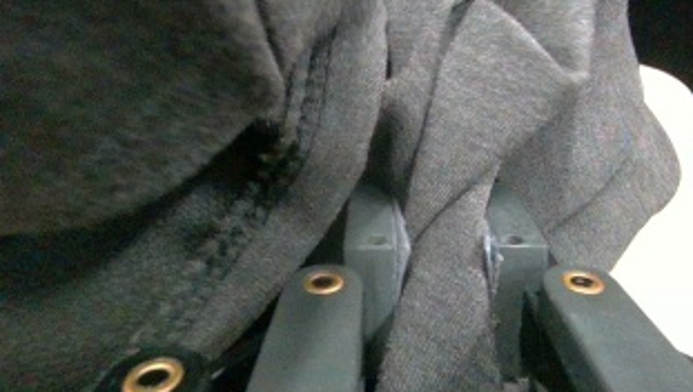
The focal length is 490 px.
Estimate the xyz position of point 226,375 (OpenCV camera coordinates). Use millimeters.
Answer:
(-15, 22, 62)

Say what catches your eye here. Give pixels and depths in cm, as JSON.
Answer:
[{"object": "garment", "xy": [442, 132], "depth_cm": 8.8}]

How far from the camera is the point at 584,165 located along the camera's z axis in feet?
0.355

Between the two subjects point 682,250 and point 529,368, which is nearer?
point 529,368

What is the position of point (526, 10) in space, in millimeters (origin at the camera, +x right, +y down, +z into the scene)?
(37, -39, 96)

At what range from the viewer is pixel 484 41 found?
0.287 ft

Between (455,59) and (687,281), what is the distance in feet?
0.586

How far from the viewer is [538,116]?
0.085 metres

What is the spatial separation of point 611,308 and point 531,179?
0.158ft

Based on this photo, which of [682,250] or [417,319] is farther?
[682,250]

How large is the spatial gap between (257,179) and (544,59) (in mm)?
62

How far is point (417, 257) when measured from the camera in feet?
0.274

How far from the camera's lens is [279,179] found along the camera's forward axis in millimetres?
105

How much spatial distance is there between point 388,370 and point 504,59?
58 millimetres

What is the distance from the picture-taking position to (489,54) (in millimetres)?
87

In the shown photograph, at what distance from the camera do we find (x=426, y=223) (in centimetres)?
8.8

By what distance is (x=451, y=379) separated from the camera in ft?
0.239
